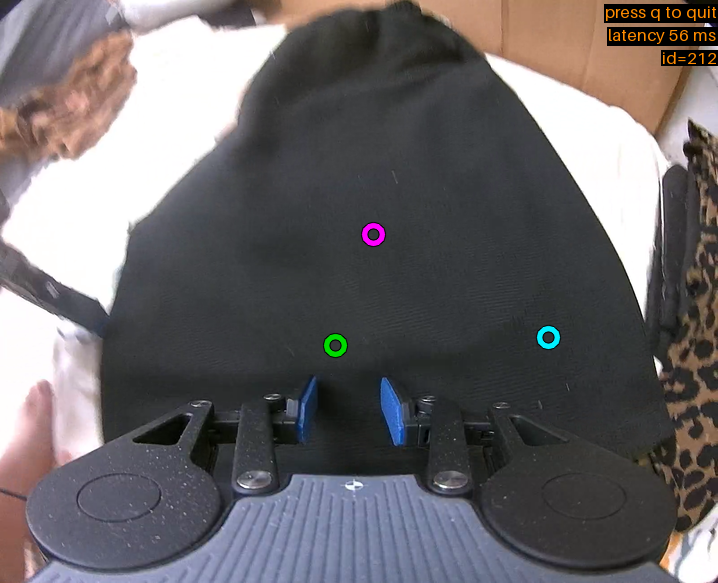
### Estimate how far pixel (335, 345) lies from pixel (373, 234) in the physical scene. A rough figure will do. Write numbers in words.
eight centimetres

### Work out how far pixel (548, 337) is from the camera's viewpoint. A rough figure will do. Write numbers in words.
seventeen centimetres

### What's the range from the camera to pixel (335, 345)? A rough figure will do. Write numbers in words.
seventeen centimetres

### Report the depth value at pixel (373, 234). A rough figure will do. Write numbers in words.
twenty-one centimetres

